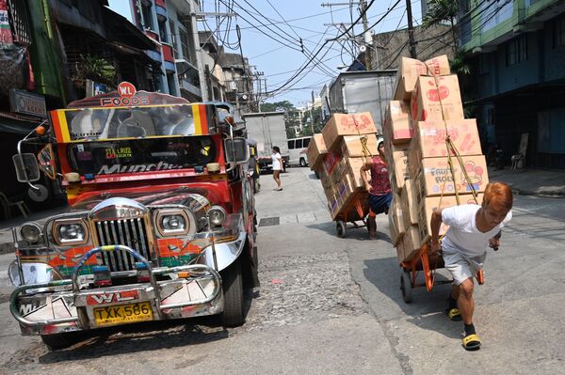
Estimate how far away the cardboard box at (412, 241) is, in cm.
382.2
